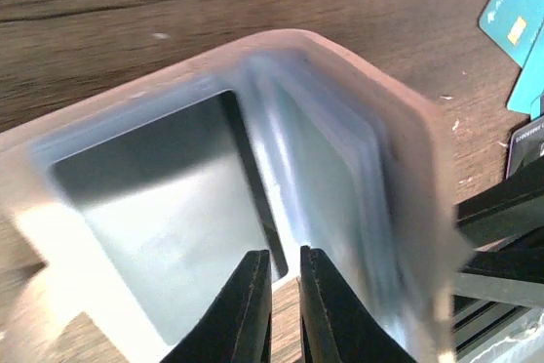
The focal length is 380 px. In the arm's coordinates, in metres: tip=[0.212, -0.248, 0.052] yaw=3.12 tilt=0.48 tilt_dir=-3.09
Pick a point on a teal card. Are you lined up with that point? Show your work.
Teal card: at (515, 14)
Spot straight below the gripper: (228, 191)
Offset right in the image ~ 0.139 m
Offset up in the image ~ 0.051 m
Image right, in the arm's axes = (cos(yaw), sin(yaw)) = (cos(3.12), sin(3.12)) = (-1.000, 0.022)
Image up, in the arm's axes = (-sin(yaw), cos(yaw)) = (-0.022, -1.000)
Move = offset right * image right + offset up * image up = 0.139 * (-1.000, 0.022) + 0.051 * (-0.022, -1.000) = (-0.140, -0.048) m
New position = tip + move = (0.212, -0.248) + (-0.140, -0.048) = (0.072, -0.296) m
Distance to move = sqrt((-0.140)**2 + (-0.048)**2) = 0.148 m
Lined up (within 0.02 m)? 0.148 >= 0.02, so no
